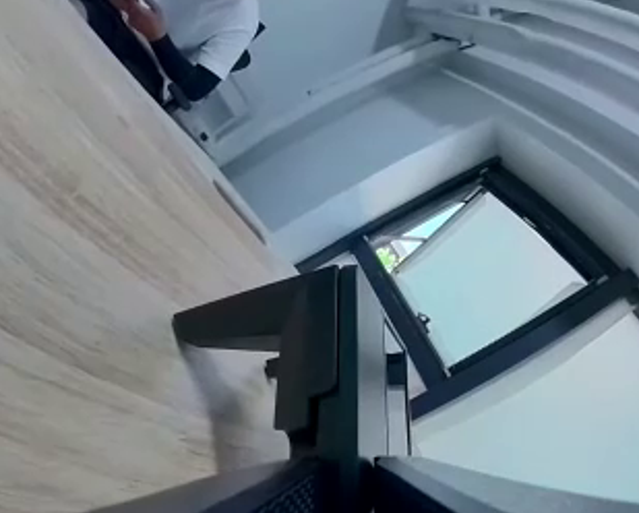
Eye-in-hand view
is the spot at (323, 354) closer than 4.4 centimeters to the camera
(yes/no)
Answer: no
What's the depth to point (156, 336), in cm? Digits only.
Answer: 13.9
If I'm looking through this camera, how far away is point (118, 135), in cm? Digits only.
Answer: 20.8
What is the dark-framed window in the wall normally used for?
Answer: It is normally used to let daylight and fresh air into the room.
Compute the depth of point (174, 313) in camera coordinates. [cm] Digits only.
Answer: 15.6
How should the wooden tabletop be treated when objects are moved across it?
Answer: Lift objects to avoid scratching it.
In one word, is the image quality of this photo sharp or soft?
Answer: Soft
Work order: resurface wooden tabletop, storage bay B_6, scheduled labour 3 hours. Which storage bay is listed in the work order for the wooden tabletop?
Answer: The work order lists storage bay B_6.
